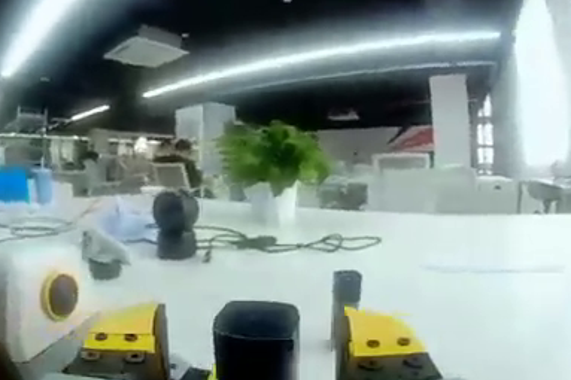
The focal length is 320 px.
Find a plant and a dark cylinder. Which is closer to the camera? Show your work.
Plant: at (276, 155), depth ≈ 89.6 cm
Dark cylinder: at (254, 331), depth ≈ 8.8 cm
Compare the depths: 8.8 < 89.6
Answer: dark cylinder
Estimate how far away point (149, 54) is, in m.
3.80
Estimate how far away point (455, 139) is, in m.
4.12
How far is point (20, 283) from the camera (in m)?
0.10
